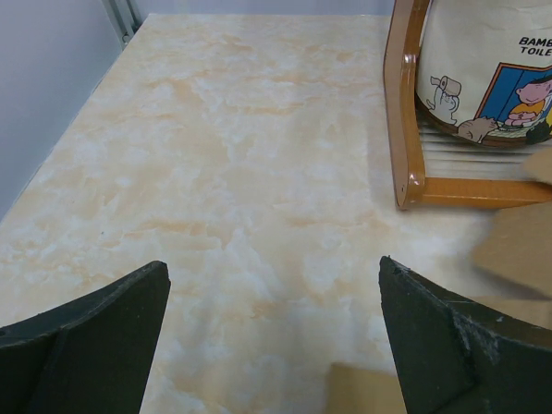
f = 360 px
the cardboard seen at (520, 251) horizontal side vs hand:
Right
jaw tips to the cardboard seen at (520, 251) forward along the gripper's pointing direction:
5.0 centimeters
